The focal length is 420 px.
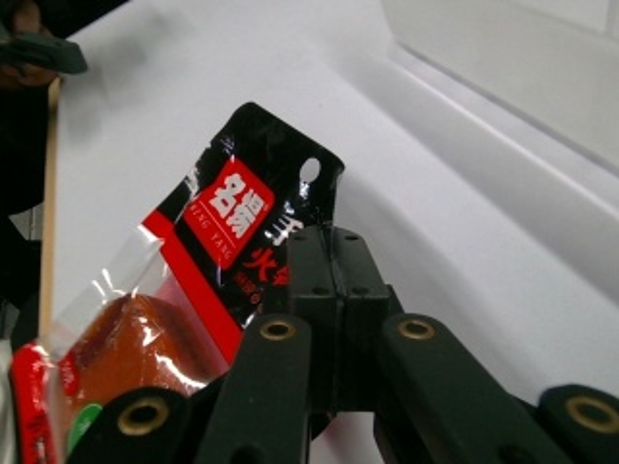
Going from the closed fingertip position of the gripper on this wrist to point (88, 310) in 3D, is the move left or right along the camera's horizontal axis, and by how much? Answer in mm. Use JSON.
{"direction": "left", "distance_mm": 105}

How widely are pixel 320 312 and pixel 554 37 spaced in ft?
0.345

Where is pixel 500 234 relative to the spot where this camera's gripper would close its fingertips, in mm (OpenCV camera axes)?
(60, -5, 30)

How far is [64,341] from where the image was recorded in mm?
181

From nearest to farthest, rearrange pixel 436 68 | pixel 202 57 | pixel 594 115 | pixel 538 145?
pixel 594 115
pixel 538 145
pixel 436 68
pixel 202 57

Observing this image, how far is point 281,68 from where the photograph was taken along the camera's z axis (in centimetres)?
25.4

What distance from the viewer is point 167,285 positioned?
174 mm

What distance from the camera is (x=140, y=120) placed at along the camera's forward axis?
0.277m

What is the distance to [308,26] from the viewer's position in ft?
0.895

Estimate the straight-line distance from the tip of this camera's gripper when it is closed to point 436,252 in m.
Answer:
0.053

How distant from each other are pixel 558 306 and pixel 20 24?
0.363 meters

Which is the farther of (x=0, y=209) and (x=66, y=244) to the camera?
(x=0, y=209)

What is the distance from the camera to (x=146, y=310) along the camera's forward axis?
0.160 metres

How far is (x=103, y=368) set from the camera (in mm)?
157

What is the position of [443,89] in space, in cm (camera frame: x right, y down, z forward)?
(6.0, -6.4, 19.2)

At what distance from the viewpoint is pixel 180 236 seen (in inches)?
6.93

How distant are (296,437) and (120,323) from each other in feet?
0.444

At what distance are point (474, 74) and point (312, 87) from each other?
88mm

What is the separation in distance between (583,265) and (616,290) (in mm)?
10

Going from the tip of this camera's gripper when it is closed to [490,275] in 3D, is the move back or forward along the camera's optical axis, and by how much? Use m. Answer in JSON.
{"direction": "forward", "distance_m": 0.023}

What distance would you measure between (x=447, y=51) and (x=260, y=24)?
168mm

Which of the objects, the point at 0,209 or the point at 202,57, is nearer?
the point at 202,57

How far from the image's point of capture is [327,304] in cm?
7.7

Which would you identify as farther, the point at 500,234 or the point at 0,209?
the point at 0,209

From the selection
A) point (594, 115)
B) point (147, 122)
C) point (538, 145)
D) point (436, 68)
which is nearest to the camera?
point (594, 115)

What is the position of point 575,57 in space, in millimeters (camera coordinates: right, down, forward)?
(72, -48, 118)

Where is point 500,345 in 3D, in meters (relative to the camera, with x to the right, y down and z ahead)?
(0.054, 0.032, 0.123)
